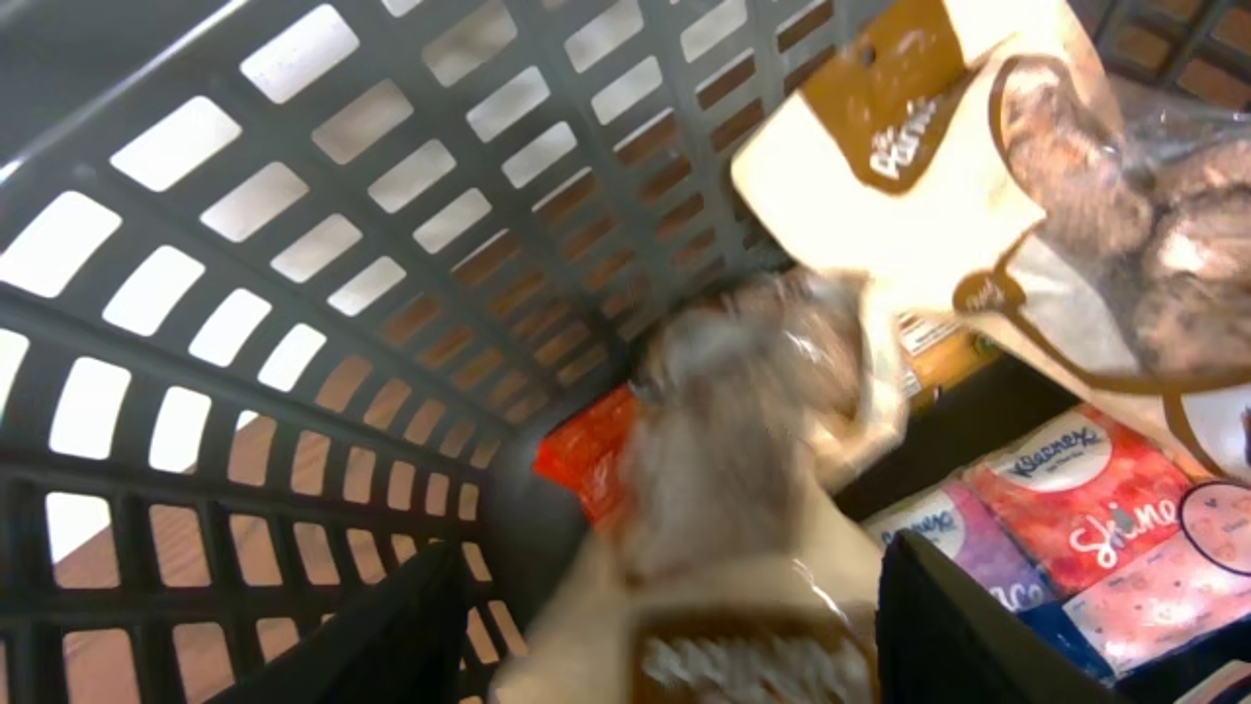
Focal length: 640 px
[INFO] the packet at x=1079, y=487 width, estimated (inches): 2
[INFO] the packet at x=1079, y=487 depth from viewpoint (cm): 20
